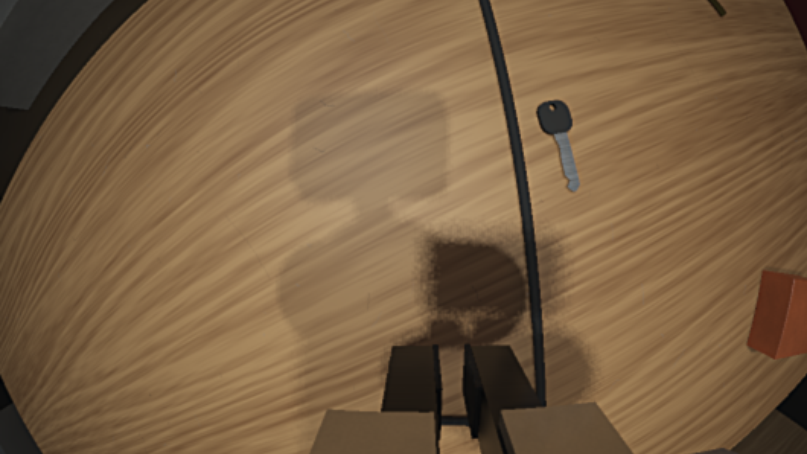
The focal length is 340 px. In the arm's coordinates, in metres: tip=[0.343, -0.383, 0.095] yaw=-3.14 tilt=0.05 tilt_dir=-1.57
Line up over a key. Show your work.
Key: pixel (559, 128)
Where the gripper would land: (439, 309)
Error right in the image ≈ 0.062 m
Error up in the image ≈ 0.098 m
Image right, in the arm's axes = (cos(yaw), sin(yaw)) = (cos(-3.14), sin(-3.14)) = (-1.000, -0.002)
Image up, in the arm's axes = (-sin(yaw), cos(yaw)) = (0.002, -1.000)
Move = error right × image right + error up × image up = 0.062 × (-1.000, -0.002) + 0.098 × (0.002, -1.000) = (-0.062, -0.098) m
Goal = tip + move = (0.343, -0.383) + (-0.062, -0.098) = (0.281, -0.481) m
Length of the move = √((-0.062)² + (-0.098)²) = 0.116 m
Lined up to begin with (within 0.02 m)? 0.116 ≥ 0.02, so no
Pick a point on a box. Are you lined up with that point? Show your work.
Box: pixel (784, 314)
Where the gripper would land: (439, 309)
Error right in the image ≈ 0.259 m
Error up in the image ≈ -0.002 m
Image right, in the arm's axes = (cos(yaw), sin(yaw)) = (cos(-3.14), sin(-3.14)) = (-1.000, -0.002)
Image up, in the arm's axes = (-sin(yaw), cos(yaw)) = (0.002, -1.000)
Move = error right × image right + error up × image up = 0.259 × (-1.000, -0.002) + (-0.002) × (0.002, -1.000) = (-0.259, 0.001) m
Goal = tip + move = (0.343, -0.383) + (-0.259, 0.001) = (0.084, -0.382) m
Length of the move = √((-0.259)² + 0.001²) = 0.259 m
Lined up (within 0.02 m)? 0.259 ≥ 0.02, so no
